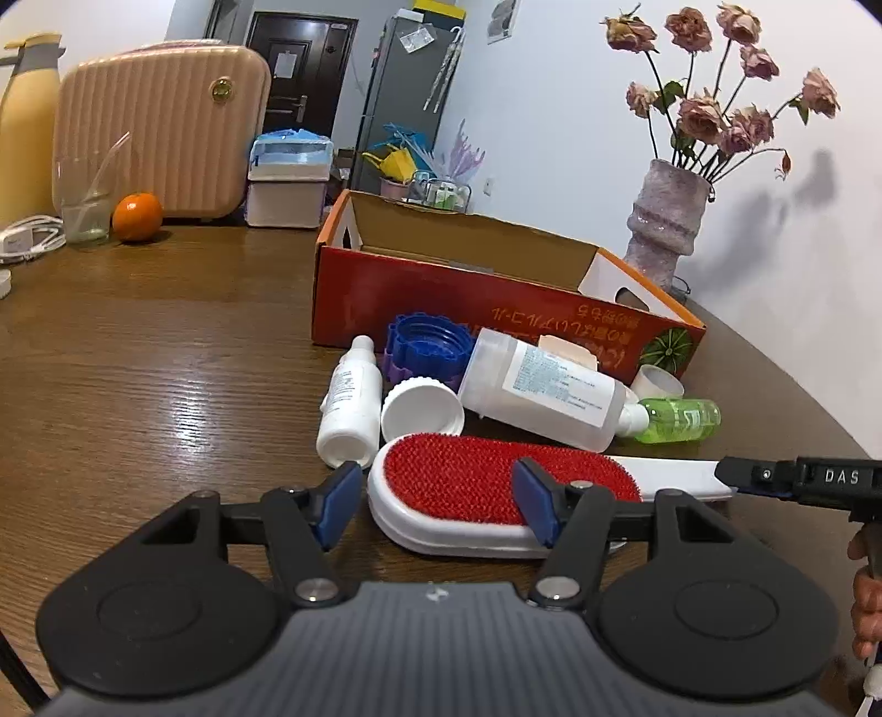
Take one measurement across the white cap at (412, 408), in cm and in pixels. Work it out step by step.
Actual size ~ 3.8 cm
Opposite edges: (382, 412), (460, 403)
Size in pixels = sqrt((460 - 382)**2 + (412 - 403)**2) = 79 px
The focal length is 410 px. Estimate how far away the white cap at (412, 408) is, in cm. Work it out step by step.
Depth = focal length * actual size / size in pixels = 410 * 3.8 / 79 = 19.7 cm
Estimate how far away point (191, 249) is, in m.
0.376
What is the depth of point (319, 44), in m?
3.328
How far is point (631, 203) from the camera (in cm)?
101.0
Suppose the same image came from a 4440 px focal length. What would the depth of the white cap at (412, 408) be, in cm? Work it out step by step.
Depth = focal length * actual size / size in pixels = 4440 * 3.8 / 79 = 213.6 cm
